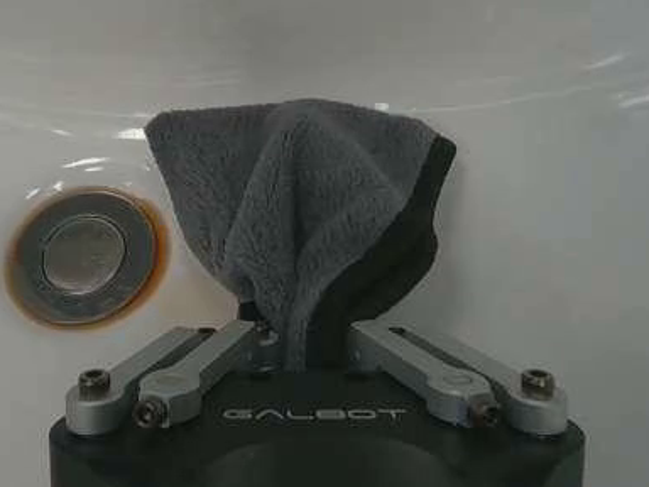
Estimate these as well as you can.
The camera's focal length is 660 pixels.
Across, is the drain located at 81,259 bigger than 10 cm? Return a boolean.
False
